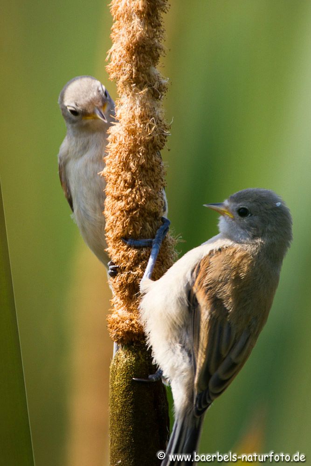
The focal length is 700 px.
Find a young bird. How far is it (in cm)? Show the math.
Position in the image: (86, 157)
Opposite edges: (82, 76), (107, 267)
Span in pixels = √((107 − 82)² + (267 − 76)²) = 193 px
Physical span ≈ 5.8 cm
Depth = focal length × physical span / span in pixels = 700 × 5.8 / 193 = 21.0 cm
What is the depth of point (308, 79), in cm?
16.1
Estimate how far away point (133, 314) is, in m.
0.156
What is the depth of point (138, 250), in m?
0.157
